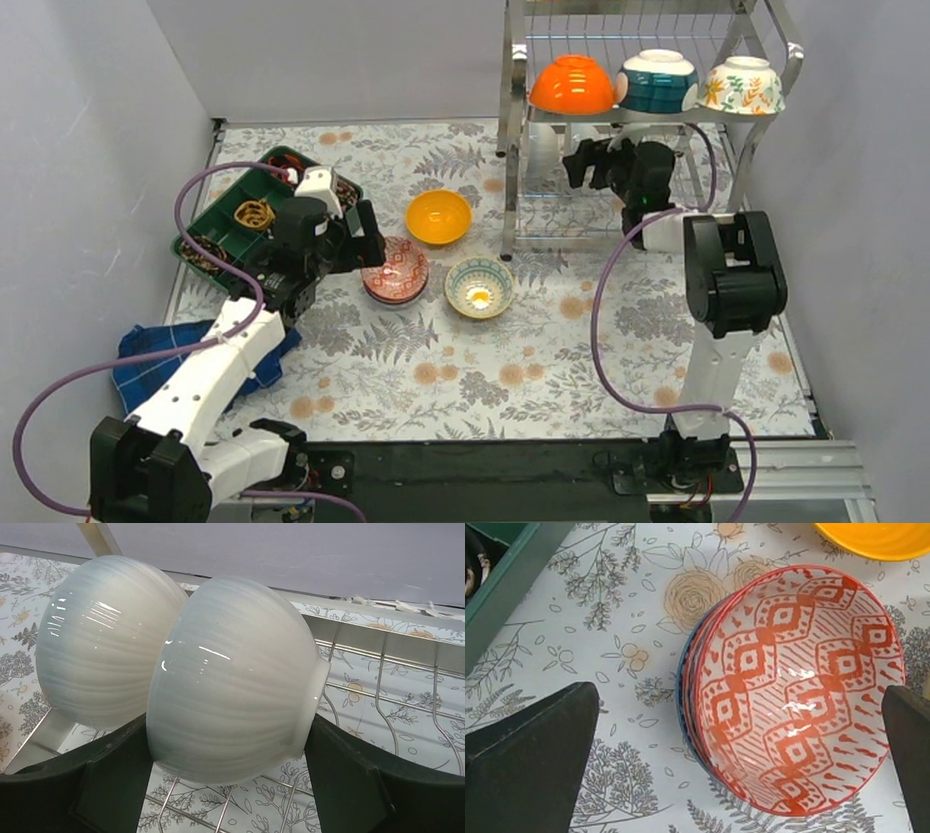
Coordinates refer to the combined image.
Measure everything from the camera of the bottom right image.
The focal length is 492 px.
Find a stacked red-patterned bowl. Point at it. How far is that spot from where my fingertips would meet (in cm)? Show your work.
Where the fingertips would meet: pixel (739, 696), depth ≈ 14.9 cm
Stacked red-patterned bowl: pixel (792, 688), depth ≈ 27.8 cm
Forward = object depth - fingertip depth = 27.8 - 14.9 = 12.9 cm
Right of the fingertips ≈ 2.8 cm
Down from the fingertips ≈ 1.2 cm
Distance = √(forward² + right² + down²) = √(12.9² + 2.8² + 1.2²) = 13.3 cm
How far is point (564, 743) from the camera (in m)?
0.124
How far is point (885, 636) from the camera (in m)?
0.253
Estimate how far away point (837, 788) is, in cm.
24.3
